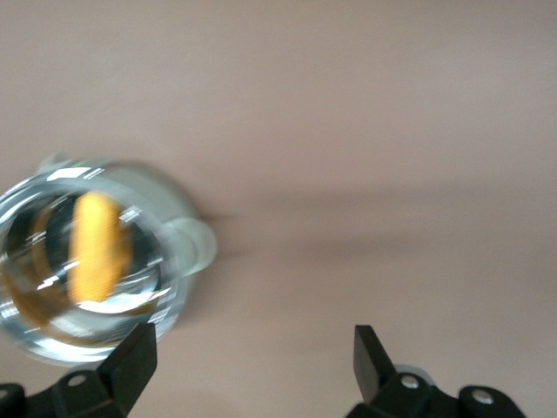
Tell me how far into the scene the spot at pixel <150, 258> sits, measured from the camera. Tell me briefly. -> Close to 47.7cm.
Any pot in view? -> yep
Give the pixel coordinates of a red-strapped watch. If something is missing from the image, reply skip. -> skip
